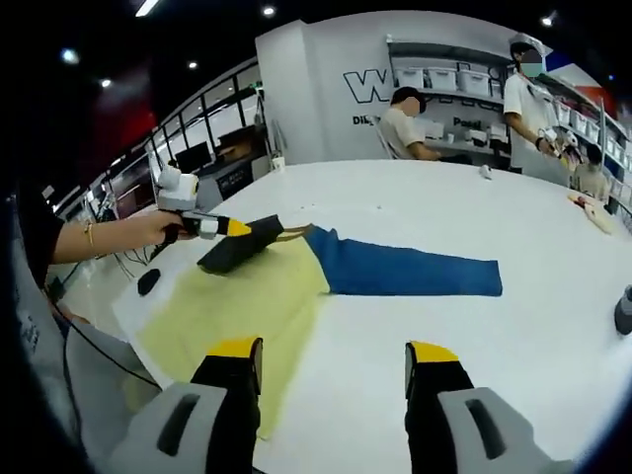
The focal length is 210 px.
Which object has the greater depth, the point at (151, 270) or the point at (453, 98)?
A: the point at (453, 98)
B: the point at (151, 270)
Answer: A
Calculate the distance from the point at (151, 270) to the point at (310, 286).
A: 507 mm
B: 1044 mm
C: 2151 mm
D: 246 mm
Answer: A
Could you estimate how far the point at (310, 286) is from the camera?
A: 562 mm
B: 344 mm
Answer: B
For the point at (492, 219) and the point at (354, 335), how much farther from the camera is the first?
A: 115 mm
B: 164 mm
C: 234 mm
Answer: B
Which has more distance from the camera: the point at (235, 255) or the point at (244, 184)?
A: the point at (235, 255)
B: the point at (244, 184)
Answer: B
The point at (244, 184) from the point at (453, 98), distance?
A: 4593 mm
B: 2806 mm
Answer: B
